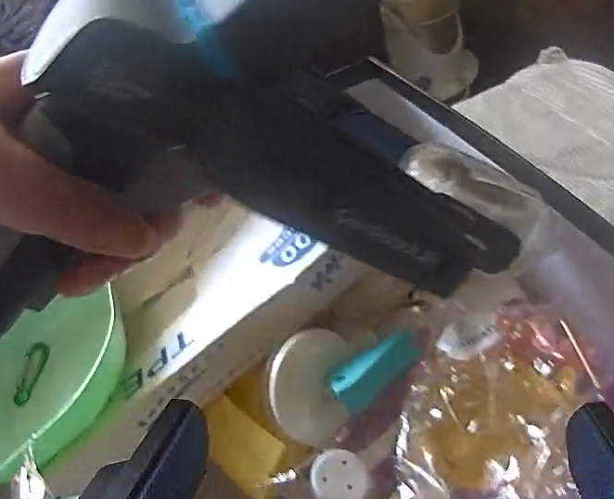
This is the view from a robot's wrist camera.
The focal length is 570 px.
I want to know how far the point at [329, 297] is from the camera. Roughly is fine.
about 248 mm

i need the depth for the point at [574, 19]
Roughly is fine.
about 1082 mm

Please compute the straight-line distance between the point at [355, 403] and the point at [545, 158]. Roughly is fine.
about 279 mm

Depth reading at the point at [355, 403]? Roughly is fine.
about 227 mm

How far does the camera sit from the point at [133, 330]? Roughly is fine.
about 296 mm

The point at [329, 297] and the point at [109, 357]: distance? Roughly is fine.
about 107 mm

Based on this photo, what's the distance between the point at [133, 330] and the point at [347, 325]? Roughly is fine.
about 121 mm

Which is the more distant of the point at [347, 325] and the point at [545, 158]?
the point at [545, 158]

